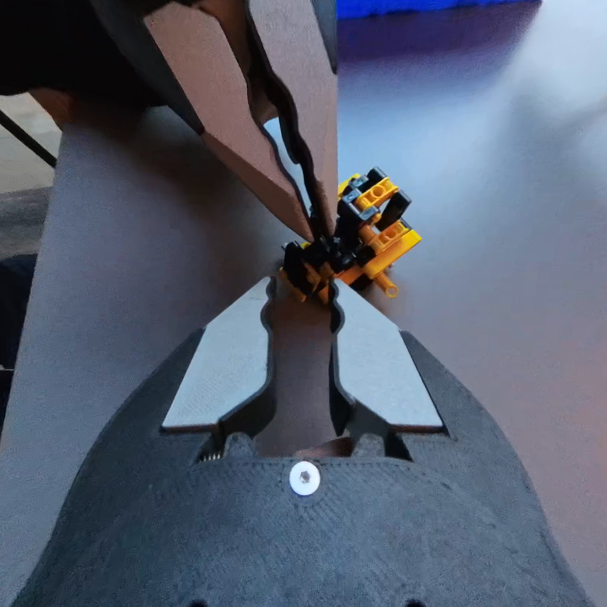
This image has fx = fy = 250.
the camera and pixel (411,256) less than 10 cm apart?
no

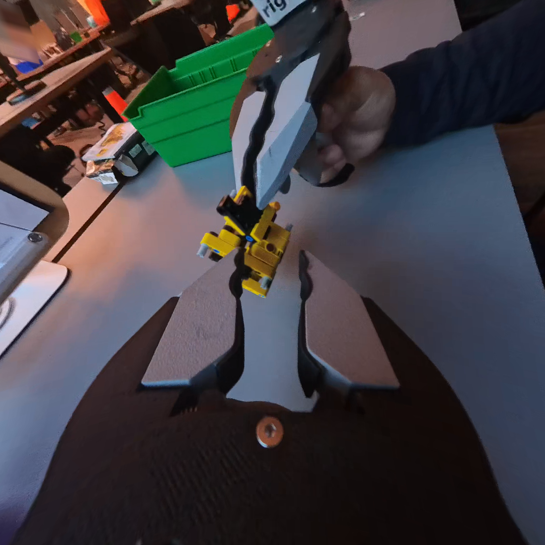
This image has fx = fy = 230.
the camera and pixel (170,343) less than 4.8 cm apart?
no

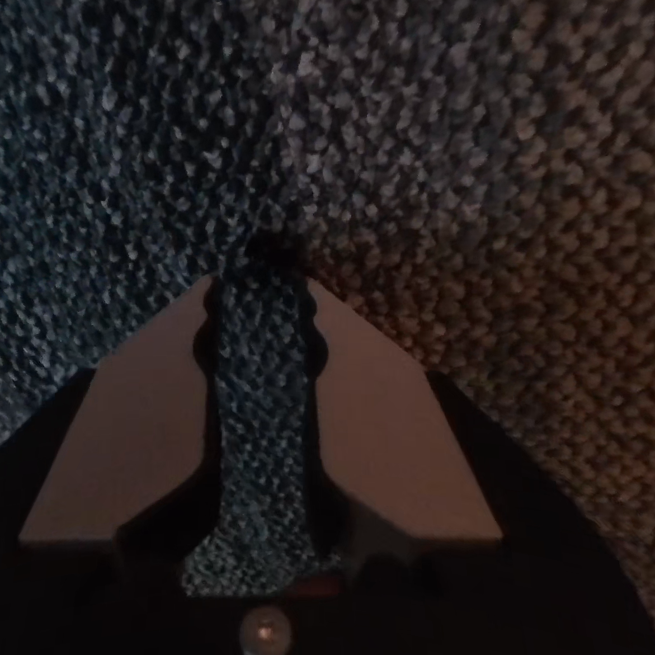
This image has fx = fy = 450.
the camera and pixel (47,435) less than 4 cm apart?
no

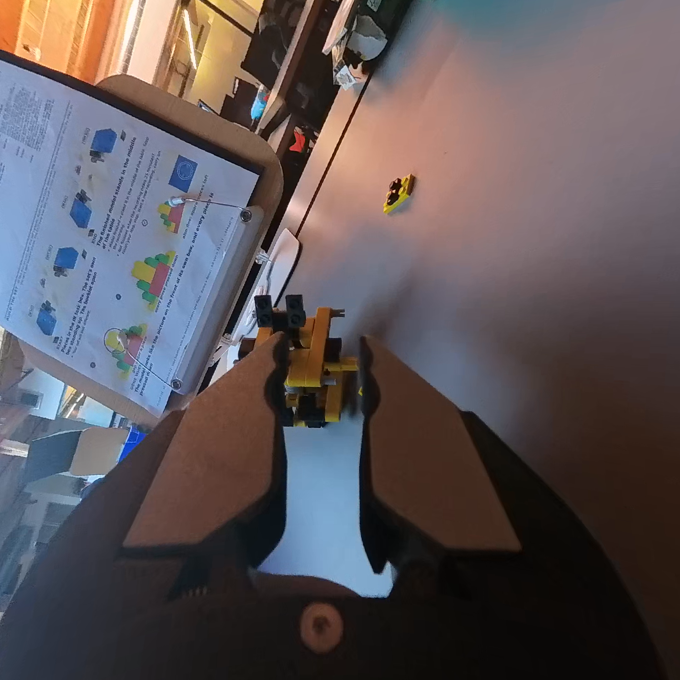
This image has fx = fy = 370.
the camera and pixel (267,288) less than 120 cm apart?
yes

